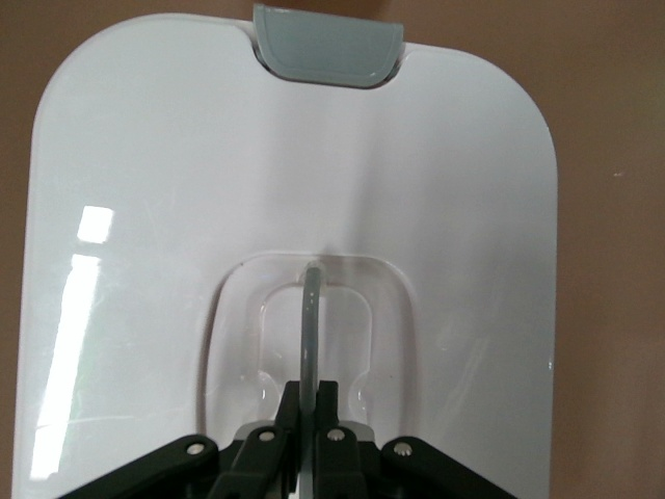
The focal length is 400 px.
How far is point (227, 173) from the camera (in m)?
0.184
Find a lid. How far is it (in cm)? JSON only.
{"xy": [157, 207], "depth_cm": 17.8}
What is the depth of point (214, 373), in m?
0.189
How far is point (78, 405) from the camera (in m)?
0.168
